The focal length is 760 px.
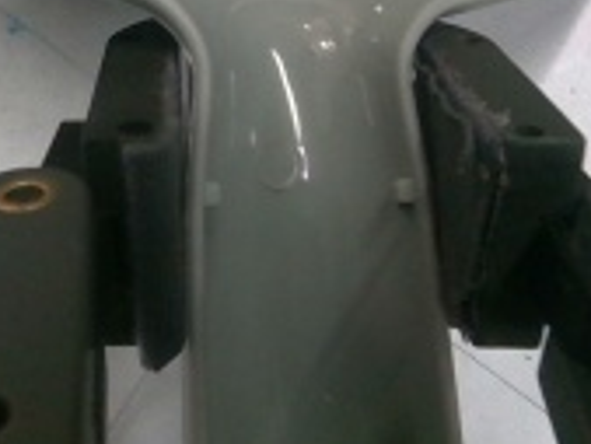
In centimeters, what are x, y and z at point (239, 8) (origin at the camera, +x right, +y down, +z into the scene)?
(-0.8, -3.0, 10.3)

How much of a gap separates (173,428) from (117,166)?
0.06m

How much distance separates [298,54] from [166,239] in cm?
3.3

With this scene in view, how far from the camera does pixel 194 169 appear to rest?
3.55 inches

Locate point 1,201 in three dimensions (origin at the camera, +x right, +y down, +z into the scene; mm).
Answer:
(-30, -2, 75)

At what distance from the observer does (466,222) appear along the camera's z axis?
0.279 feet

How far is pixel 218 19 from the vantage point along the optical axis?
0.10m

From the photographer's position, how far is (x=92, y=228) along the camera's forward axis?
7.3cm

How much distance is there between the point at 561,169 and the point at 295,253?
0.101ft

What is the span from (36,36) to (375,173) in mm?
62

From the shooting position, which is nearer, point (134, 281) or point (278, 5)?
point (134, 281)

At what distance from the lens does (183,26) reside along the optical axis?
94 mm

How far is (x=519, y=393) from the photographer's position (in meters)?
0.14

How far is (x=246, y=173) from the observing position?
94 mm

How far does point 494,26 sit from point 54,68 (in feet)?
0.26

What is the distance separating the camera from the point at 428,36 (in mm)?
101

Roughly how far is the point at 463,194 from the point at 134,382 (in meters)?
0.06

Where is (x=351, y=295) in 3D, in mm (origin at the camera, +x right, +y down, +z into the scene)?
(6, 8, 89)

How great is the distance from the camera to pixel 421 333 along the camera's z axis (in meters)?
0.09
